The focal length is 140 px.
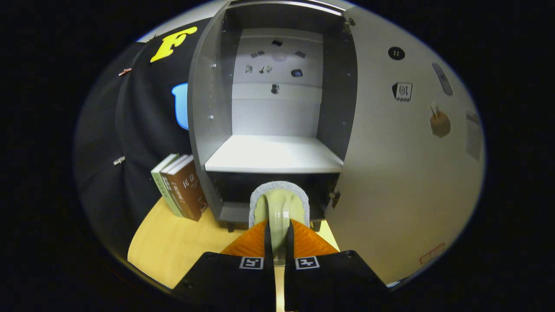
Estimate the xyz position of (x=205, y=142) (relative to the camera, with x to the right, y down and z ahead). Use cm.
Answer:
(-17.7, -5.2, 29.7)

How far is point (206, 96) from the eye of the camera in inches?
10.44

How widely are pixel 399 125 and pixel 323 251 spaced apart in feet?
0.702

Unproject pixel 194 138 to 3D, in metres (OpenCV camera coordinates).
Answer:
(-0.178, -0.054, 0.250)

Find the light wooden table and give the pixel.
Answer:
[173, 247]

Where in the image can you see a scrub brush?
(279, 203)

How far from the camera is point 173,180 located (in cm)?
33.8

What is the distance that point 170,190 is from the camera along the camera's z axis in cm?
36.2

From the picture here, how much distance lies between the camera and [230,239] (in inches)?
15.23

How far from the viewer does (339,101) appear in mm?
359

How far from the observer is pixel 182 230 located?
14.97 inches

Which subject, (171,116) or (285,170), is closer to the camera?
(285,170)

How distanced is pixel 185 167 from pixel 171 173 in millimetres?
55

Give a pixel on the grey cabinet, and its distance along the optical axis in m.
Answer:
[204, 130], 0.284 m

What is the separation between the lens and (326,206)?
1.323 ft

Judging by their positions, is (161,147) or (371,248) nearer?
(371,248)

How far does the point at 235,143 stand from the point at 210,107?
160 millimetres

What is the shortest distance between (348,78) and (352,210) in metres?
0.378

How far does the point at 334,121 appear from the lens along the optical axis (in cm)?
40.9

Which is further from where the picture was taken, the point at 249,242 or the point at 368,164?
the point at 368,164
